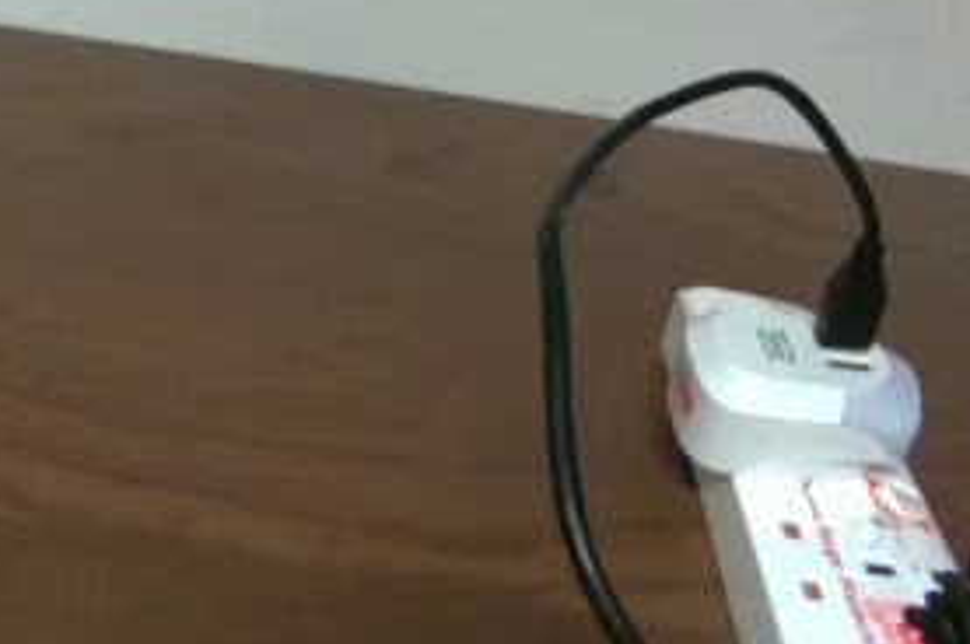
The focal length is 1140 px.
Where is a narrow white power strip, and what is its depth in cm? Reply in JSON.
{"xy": [796, 414], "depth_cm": 34.2}
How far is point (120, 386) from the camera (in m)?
0.38
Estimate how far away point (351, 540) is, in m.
0.34
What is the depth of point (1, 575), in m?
0.31
